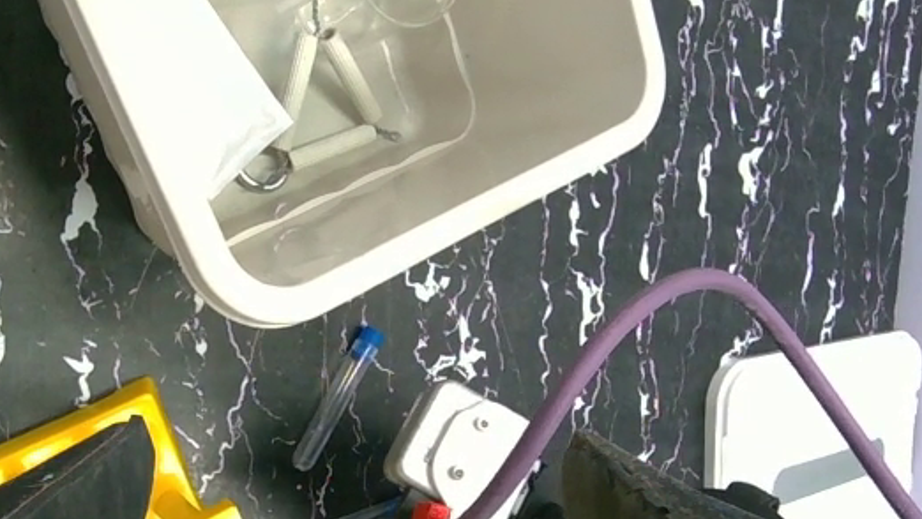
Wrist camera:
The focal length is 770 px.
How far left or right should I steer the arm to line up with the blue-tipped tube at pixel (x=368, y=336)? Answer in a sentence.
With respect to the gripper tips, the lateral displacement of the blue-tipped tube is 0.005 meters right.

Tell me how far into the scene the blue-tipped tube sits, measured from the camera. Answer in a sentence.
The blue-tipped tube sits 0.414 meters from the camera.

